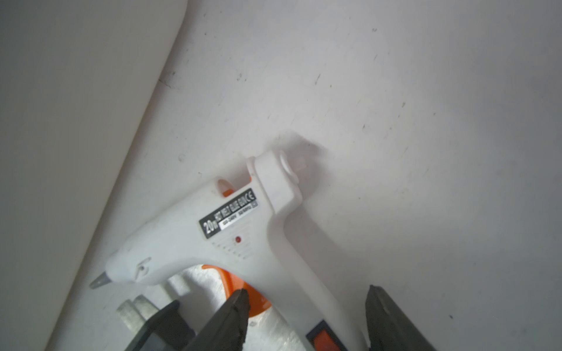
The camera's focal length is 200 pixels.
The depth of the spot at (258, 84) is 11.4 cm.
From the look of it, the spot at (224, 322) is 6.9 cm from the camera.
From the viewpoint of this photo, the spot at (74, 330) is 11.6 cm away.
The depth of the spot at (380, 280) is 10.3 cm.
The distance from the camera to the spot at (236, 25) is 11.8 cm.
In camera coordinates, the spot at (122, 172) has a depth of 11.8 cm.
The spot at (229, 162) lies at roughly 11.2 cm from the camera.
